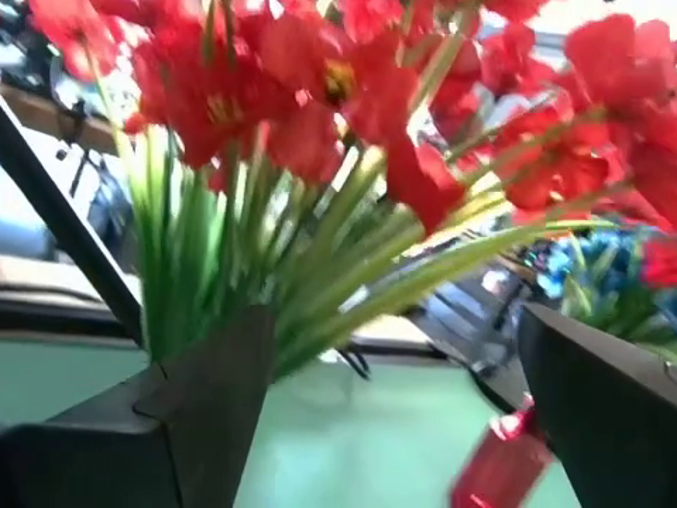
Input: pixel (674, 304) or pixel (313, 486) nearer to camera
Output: pixel (674, 304)
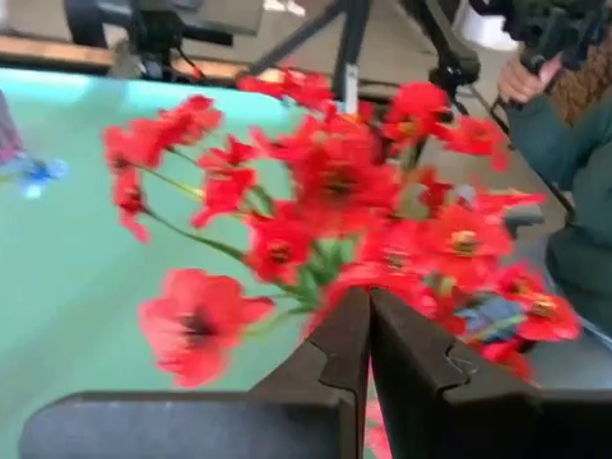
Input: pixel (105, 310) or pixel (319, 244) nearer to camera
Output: pixel (319, 244)
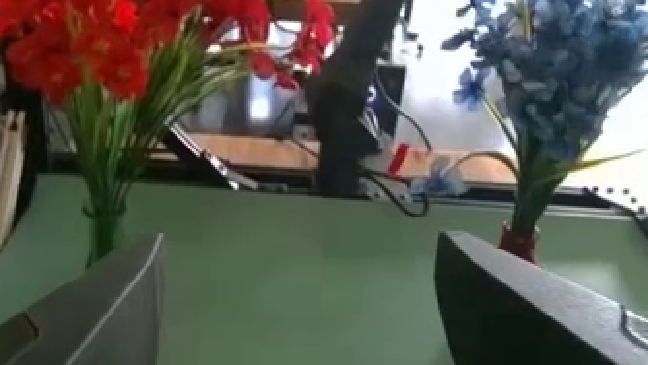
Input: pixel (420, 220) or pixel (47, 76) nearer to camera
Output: pixel (47, 76)
